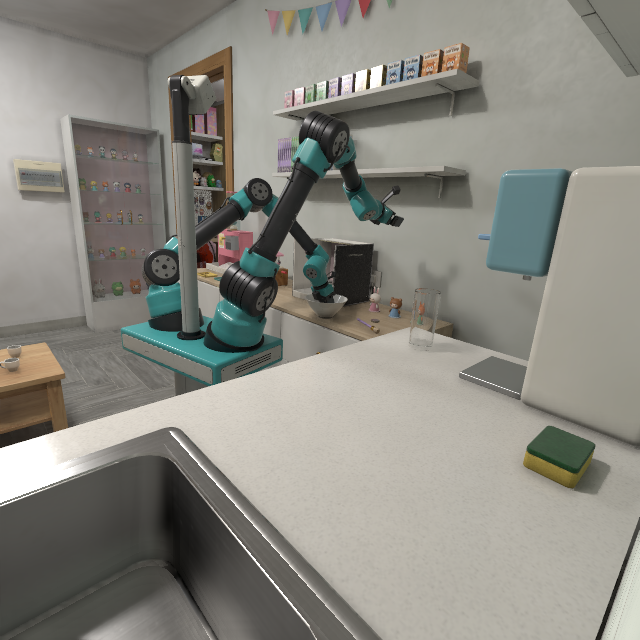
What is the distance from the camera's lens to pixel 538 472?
1.732ft

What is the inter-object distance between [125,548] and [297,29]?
8.220 ft

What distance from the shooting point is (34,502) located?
451 mm

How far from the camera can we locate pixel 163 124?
3.550 m

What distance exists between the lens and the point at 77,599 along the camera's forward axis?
0.501 meters

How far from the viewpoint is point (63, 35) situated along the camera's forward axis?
123.91 inches

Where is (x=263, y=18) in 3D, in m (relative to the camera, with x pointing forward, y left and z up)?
(2.310, 0.342, 1.827)

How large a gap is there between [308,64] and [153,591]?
2385mm

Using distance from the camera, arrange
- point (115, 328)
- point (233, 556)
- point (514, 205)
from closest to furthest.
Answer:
1. point (233, 556)
2. point (514, 205)
3. point (115, 328)

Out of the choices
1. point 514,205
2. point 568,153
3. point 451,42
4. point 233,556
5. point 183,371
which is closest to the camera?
point 233,556

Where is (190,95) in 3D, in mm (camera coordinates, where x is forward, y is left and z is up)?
(1046, 355, 616)

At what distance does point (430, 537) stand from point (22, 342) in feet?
12.842

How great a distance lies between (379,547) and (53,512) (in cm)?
39.5

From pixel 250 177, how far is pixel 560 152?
193.6 cm

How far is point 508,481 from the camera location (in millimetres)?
512

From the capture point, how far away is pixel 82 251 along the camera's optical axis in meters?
3.426

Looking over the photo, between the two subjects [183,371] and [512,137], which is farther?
[512,137]

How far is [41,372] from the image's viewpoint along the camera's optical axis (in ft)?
6.284

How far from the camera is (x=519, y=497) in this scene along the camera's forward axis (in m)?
0.484

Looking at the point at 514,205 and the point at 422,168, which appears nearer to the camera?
the point at 514,205

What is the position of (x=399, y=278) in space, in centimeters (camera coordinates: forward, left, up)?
(188.3, -39.3, 20.5)

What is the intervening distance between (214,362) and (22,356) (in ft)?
5.573

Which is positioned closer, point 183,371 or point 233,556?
point 233,556
